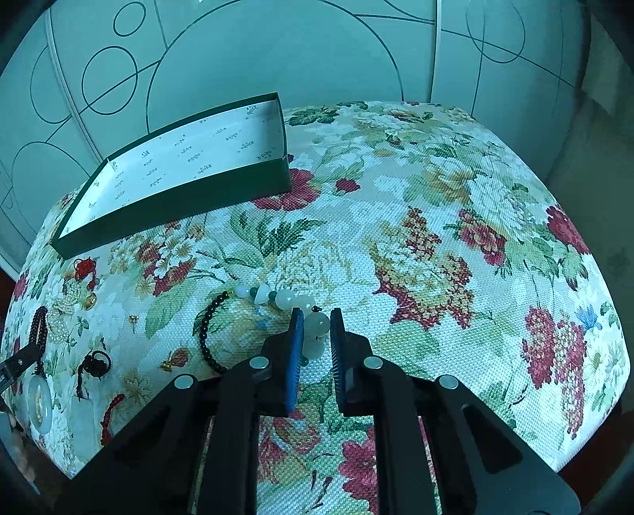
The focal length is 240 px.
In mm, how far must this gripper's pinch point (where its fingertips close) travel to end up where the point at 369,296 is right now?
35

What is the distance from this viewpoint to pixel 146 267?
6.77 inches

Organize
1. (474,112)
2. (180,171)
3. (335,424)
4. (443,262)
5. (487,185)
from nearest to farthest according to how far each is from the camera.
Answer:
(335,424) < (443,262) < (487,185) < (180,171) < (474,112)

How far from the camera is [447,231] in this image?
167 mm

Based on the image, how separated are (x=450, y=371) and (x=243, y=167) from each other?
0.197 m

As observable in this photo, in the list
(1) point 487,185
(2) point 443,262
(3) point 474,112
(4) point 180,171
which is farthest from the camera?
(3) point 474,112

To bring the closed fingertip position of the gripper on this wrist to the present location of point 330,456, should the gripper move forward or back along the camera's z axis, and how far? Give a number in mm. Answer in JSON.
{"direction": "back", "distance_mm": 38}

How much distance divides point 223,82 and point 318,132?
8.66 inches

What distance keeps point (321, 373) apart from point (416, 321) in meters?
0.061

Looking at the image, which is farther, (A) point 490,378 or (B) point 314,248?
(B) point 314,248

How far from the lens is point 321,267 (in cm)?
15.8

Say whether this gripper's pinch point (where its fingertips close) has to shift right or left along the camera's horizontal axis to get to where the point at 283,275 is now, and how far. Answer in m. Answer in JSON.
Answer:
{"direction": "left", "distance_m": 0.023}

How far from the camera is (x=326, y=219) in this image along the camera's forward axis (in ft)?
0.600

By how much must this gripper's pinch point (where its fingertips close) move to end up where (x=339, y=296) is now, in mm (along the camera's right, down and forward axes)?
(12, -12, 15)

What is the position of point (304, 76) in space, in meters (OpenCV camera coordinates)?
(-0.022, -0.303, 0.331)

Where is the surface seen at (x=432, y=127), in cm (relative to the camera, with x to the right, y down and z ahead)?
(15.9, -17.6, 27.5)

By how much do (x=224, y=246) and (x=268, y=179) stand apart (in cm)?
6.4

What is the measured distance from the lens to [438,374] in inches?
4.32

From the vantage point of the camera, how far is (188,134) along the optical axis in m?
0.314

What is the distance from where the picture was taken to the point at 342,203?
7.59 inches

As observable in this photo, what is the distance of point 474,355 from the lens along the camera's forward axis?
11.2cm

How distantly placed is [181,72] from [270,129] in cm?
22.4

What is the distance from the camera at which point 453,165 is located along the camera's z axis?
216mm

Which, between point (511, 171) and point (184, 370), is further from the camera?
point (511, 171)

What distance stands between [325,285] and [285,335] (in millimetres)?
58

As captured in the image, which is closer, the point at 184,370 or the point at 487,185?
the point at 184,370

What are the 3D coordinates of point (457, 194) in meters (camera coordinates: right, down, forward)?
(0.128, -0.056, 0.191)
